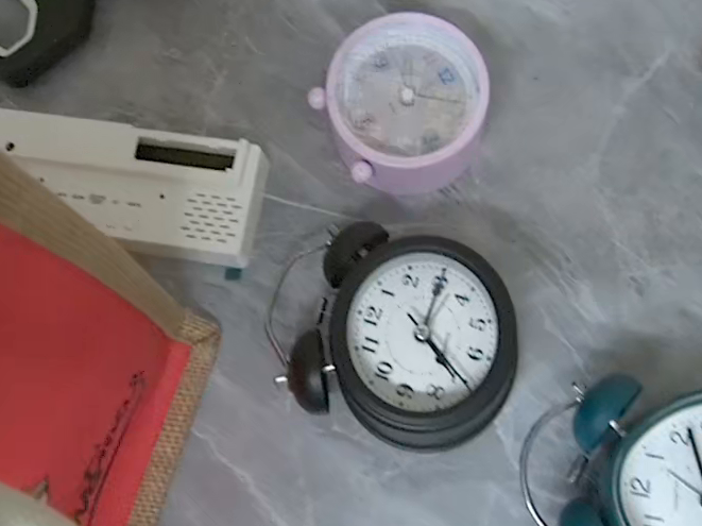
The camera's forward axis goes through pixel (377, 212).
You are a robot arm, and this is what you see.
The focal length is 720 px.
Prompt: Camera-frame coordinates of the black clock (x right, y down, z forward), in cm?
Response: (1.4, 5.3, 31.8)

